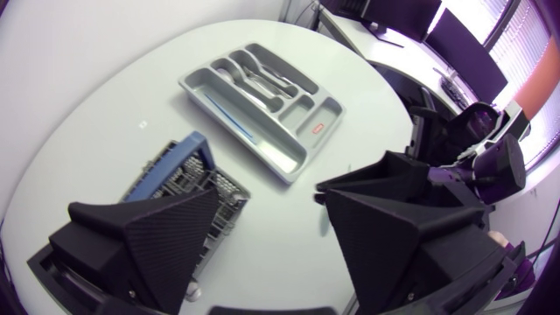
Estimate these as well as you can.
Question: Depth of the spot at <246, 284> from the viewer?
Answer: It's about 11.3 in away.

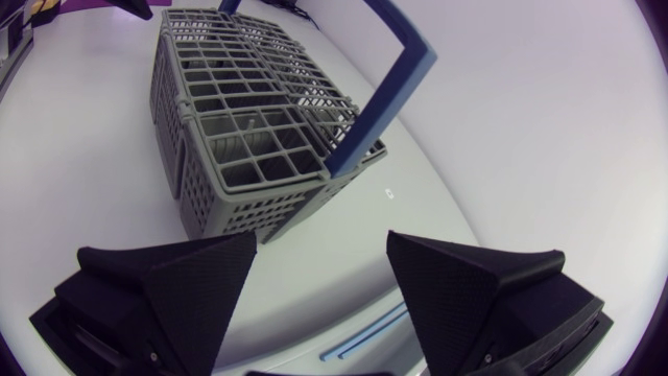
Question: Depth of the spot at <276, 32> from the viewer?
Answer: It's about 9.1 in away.

